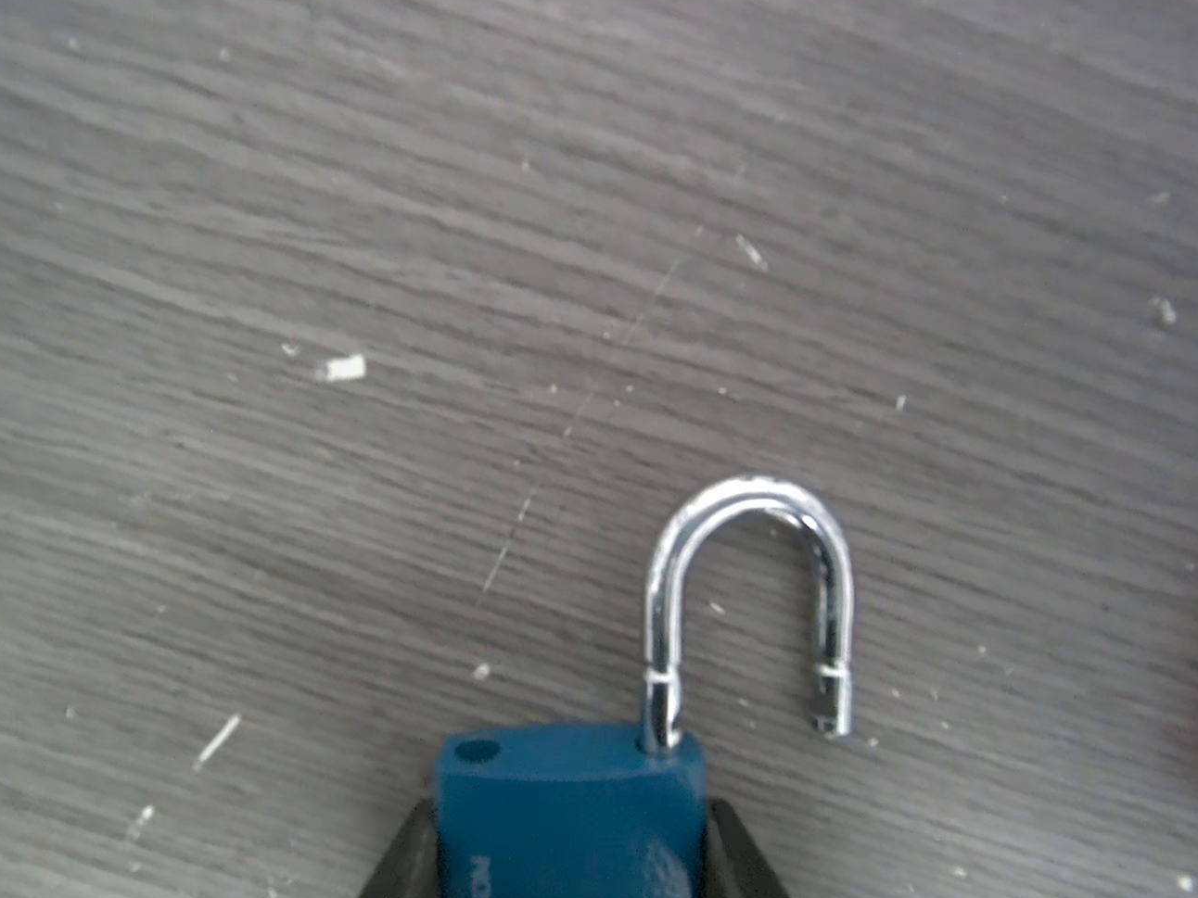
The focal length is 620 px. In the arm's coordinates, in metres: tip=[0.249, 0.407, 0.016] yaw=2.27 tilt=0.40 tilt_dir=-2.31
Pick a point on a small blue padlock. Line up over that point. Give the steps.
Small blue padlock: pixel (567, 808)
Spot straight below the gripper: (566, 834)
Error right in the picture ≈ 0.001 m
Error up in the picture ≈ 0.011 m
Picture right, in the arm's axes = (cos(yaw), sin(yaw)) = (cos(2.27), sin(2.27)) = (-0.644, 0.765)
Picture up, in the arm's axes = (-sin(yaw), cos(yaw)) = (-0.765, -0.644)
Move = error right × picture right + error up × picture up = 0.001 × (-0.644, 0.765) + 0.011 × (-0.765, -0.644) = (-0.009, -0.006) m
Goal = tip + move = (0.249, 0.407) + (-0.009, -0.006) = (0.240, 0.401) m
Distance to move = √((-0.009)² + (-0.006)²) = 0.011 m
Lined up already (within 0.02 m)? 0.011 < 0.02, so yes
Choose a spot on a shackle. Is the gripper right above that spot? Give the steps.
Shackle: pixel (739, 496)
Spot straight below the gripper: (566, 834)
Error right in the picture ≈ 0.026 m
Error up in the picture ≈ 0.048 m
Picture right, in the arm's axes = (cos(yaw), sin(yaw)) = (cos(2.27), sin(2.27)) = (-0.644, 0.765)
Picture up, in the arm's axes = (-sin(yaw), cos(yaw)) = (-0.765, -0.644)
Move = error right × picture right + error up × picture up = 0.026 × (-0.644, 0.765) + 0.048 × (-0.765, -0.644) = (-0.053, -0.011) m
Goal = tip + move = (0.249, 0.407) + (-0.053, -0.011) = (0.196, 0.396) m
Distance to move = √((-0.053)² + (-0.011)²) = 0.054 m
Lined up (within 0.02 m)? 0.054 ≥ 0.02, so no
